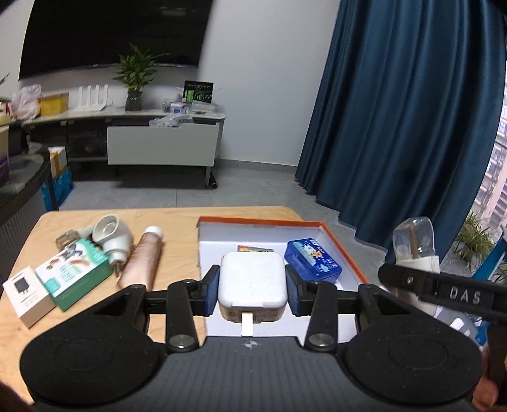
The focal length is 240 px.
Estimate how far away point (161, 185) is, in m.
1.342
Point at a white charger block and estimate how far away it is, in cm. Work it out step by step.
Location: (252, 284)
Edge pixels: (218, 286), (286, 288)
Span in the image = √((286 - 218)² + (288 - 286)²) = 68 px
Actual span ≈ 3.7 cm
Depth = focal length × actual span / span in the image = 240 × 3.7 / 68 = 13.1 cm
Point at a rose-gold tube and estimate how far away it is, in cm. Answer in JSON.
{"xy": [139, 271], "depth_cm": 28.4}
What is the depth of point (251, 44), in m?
1.290
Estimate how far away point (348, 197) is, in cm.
132.2
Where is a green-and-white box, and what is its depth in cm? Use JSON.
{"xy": [71, 273], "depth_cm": 22.7}
